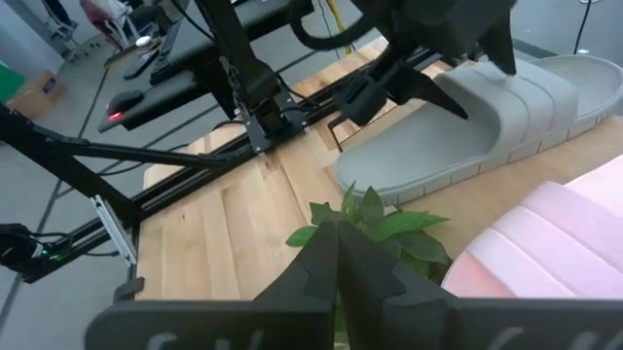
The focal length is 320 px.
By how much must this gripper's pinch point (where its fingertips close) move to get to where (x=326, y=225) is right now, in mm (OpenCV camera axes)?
(-5, -4, -10)

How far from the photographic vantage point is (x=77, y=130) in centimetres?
367.6

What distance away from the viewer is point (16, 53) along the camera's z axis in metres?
4.750

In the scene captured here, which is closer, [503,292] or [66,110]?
[503,292]

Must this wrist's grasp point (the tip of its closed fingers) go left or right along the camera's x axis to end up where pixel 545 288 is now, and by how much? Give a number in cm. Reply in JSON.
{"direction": "right", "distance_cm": 12.2}

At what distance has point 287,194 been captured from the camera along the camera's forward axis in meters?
0.567

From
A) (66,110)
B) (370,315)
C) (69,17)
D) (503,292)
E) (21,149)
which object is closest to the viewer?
(370,315)

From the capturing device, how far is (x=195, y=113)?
108.60 inches

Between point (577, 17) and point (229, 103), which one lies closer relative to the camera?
point (229, 103)

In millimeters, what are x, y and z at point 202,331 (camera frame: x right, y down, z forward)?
(-12, 17, 35)

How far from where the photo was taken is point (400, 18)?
21.6cm

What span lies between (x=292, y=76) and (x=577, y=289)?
2496 millimetres

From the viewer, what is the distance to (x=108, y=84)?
14.015 ft

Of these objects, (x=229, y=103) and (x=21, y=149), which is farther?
(x=229, y=103)

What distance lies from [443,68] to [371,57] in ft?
0.600

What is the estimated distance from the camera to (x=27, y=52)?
492.6 cm

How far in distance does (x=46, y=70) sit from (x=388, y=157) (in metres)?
6.409

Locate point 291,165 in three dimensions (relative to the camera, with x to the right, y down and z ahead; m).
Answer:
(-0.033, -0.023, 0.612)

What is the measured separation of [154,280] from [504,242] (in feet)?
1.829

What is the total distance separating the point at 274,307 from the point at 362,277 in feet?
0.135

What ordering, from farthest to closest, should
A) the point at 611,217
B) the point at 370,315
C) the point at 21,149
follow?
the point at 21,149, the point at 611,217, the point at 370,315

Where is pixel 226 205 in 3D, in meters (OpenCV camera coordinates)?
(-0.159, 0.054, 0.610)

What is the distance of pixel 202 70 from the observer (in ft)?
2.970

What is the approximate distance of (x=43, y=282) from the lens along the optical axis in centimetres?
212.9

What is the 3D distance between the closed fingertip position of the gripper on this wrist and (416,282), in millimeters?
47

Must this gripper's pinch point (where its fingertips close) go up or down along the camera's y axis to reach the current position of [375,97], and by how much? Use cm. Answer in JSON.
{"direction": "up", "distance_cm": 7.8}

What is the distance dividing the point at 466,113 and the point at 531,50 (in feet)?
6.325
